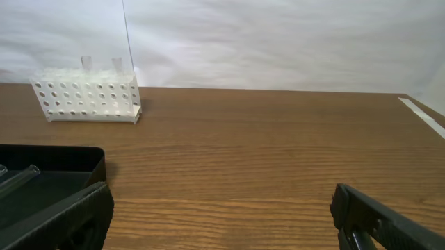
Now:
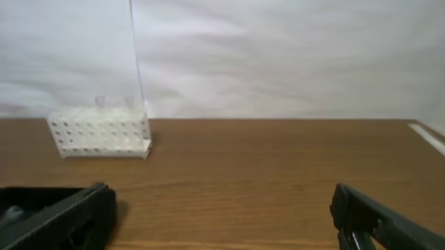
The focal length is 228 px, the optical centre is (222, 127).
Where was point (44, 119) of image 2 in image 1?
[29, 82]
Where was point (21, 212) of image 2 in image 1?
[6, 170]
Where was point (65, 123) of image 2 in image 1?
[50, 84]
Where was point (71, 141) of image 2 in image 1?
[57, 103]
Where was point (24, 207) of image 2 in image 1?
[8, 165]
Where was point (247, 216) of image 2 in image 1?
[237, 177]
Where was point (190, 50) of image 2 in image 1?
[183, 13]
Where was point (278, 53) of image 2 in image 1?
[274, 20]
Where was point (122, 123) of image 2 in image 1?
[110, 86]
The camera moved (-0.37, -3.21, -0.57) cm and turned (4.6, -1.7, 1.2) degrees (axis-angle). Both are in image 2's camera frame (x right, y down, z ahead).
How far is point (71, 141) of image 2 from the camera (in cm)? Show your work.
Match in image 1: (57, 103)
Lens distortion: small
With the camera's turn undone = (57, 103) rotated by (-4.6, 1.7, -1.2) degrees = (68, 125)
Shift in y = 125 − 141 = -16 px
Pixels from centre = 125 − 127 = -2 px
Depth = (focal length × move down − pixels from centre × move ahead) / shift = (228 × (-3.21) − (-2) × (-0.57)) / (-16) = (-731.88 − 1.14) / (-16) = -733.02 / (-16) = 45.8 cm
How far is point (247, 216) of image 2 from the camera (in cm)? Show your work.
Match in image 1: (237, 177)
Lens distortion: small
With the camera's turn undone = (237, 177) rotated by (-4.6, 1.7, -1.2) degrees = (245, 196)
Shift in y = 196 − 216 = -20 px
Pixels from centre = 196 − 127 = 69 px
Depth = (focal length × move down − pixels from centre × move ahead) / shift = (228 × (-3.21) − 69 × (-0.57)) / (-20) = (-731.88 − (-39.33)) / (-20) = -692.55 / (-20) = 34.6 cm
